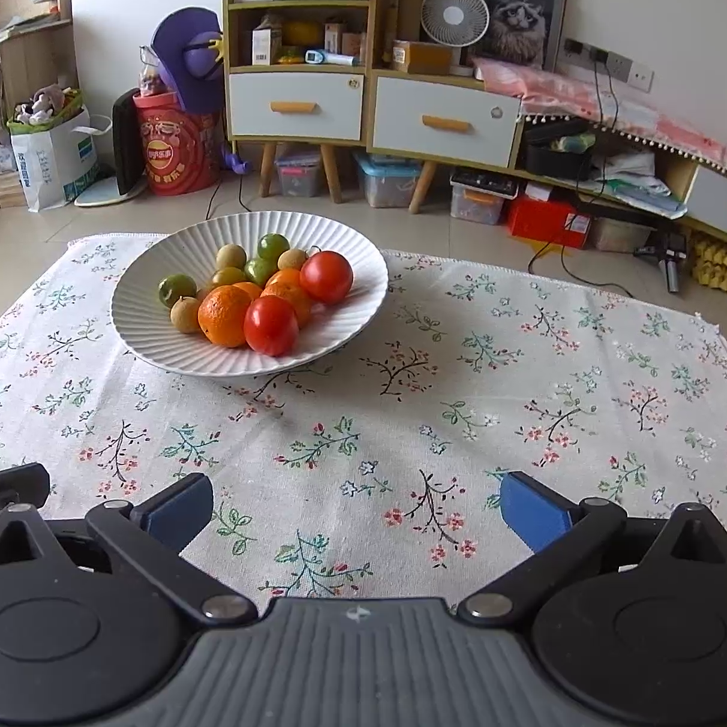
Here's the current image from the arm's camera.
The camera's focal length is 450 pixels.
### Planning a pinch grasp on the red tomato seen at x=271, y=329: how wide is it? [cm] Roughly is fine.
3 centimetres

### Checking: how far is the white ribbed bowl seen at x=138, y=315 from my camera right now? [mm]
288 millimetres

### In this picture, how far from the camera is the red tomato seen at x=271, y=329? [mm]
249 millimetres

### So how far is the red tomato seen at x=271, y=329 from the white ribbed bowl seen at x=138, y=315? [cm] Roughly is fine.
11 centimetres

